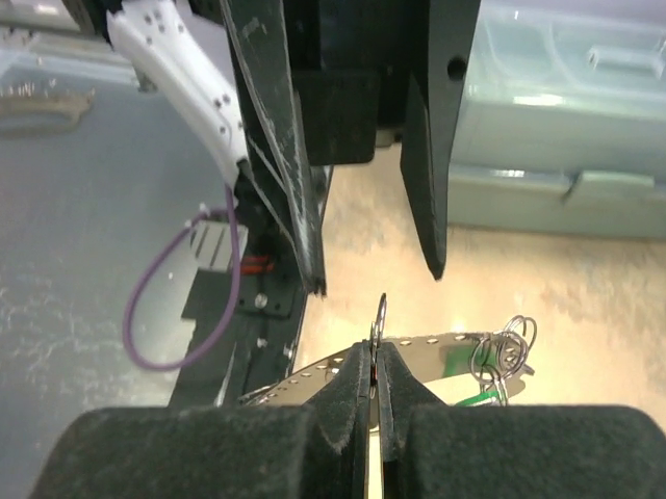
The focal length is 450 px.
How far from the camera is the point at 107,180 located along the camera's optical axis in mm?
613

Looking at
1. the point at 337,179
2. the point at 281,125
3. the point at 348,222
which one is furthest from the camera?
the point at 337,179

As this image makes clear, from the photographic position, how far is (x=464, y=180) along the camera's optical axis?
0.50 metres

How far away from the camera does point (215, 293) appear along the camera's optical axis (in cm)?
52.4

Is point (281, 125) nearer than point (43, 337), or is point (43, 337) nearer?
point (281, 125)

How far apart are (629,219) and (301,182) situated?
21.59 inches

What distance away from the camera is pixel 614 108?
0.43 m

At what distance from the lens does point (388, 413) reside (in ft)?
0.26

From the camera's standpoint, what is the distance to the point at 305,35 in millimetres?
182

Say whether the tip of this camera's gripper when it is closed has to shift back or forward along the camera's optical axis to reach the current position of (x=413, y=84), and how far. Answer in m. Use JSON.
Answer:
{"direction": "forward", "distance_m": 0.033}

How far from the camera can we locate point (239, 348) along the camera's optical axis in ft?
1.61

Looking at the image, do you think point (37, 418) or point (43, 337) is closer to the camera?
point (37, 418)

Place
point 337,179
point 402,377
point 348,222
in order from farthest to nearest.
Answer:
1. point 337,179
2. point 348,222
3. point 402,377

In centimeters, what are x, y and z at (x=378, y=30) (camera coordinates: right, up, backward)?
(1.8, 8.7, -17.9)

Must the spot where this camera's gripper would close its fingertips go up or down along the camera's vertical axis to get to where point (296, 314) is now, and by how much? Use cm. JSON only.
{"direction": "down", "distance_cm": 4.5}

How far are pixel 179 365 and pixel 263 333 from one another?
8.9 centimetres

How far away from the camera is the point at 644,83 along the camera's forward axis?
454 millimetres

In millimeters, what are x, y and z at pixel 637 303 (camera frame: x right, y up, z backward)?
(391, -69, -539)

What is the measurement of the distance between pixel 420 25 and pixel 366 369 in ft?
0.43

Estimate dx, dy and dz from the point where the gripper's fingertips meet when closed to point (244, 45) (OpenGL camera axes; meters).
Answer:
(-0.044, 0.099, -0.013)

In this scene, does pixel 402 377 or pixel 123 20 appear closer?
pixel 402 377

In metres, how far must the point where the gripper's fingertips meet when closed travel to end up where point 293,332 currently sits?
0.37

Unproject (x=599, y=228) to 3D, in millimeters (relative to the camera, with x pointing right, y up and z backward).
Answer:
(359, 29, -572)

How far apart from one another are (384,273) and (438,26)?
1.347 feet

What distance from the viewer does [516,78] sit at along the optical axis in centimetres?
44.0

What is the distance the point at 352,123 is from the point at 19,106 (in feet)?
2.17

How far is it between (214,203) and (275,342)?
208mm
